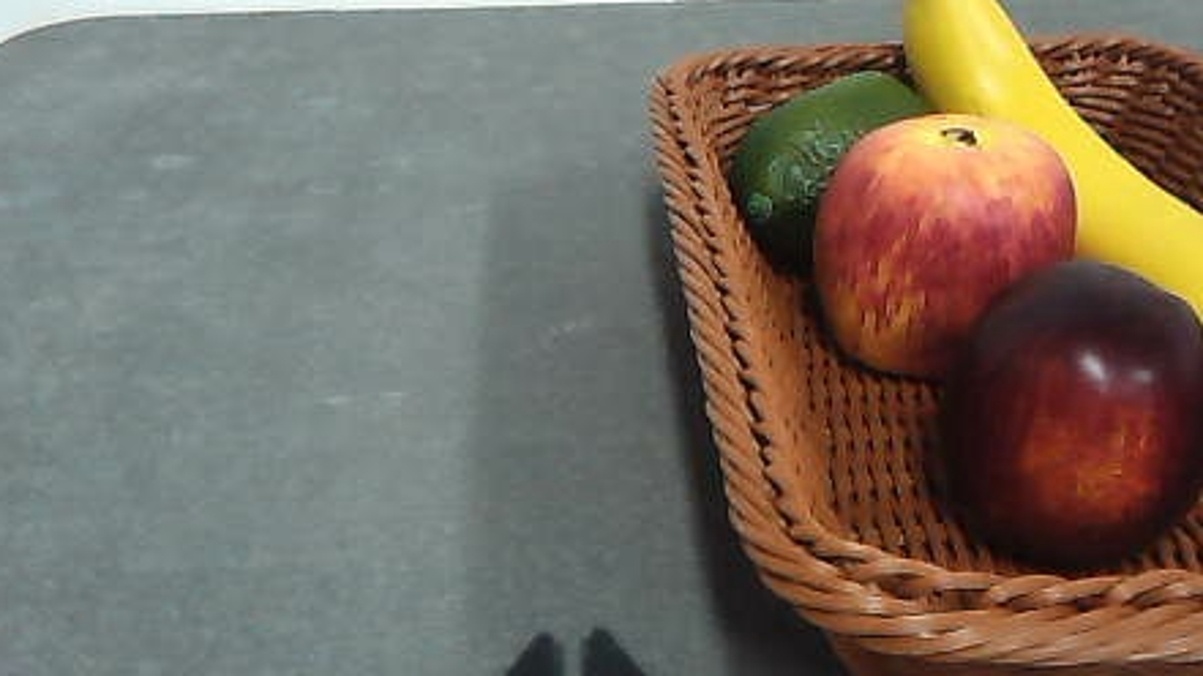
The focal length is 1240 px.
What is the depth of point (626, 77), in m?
0.607
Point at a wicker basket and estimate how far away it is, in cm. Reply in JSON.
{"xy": [773, 456], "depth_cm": 24.3}
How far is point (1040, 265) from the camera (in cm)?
32.4
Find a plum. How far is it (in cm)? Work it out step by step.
Location: (1078, 412)
Edges: (1012, 556), (1148, 283)
Size in the image = √((1148 - 1012)² + (556 - 283)²) = 305 px
Actual size ≈ 6.8 cm
Distance = focal length · actual size / size in the image = 1240 · 6.8 / 305 = 27.6 cm
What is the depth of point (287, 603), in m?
0.298
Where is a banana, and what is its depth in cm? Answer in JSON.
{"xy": [1100, 181], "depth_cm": 36.8}
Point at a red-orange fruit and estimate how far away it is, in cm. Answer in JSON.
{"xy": [942, 238], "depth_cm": 32.0}
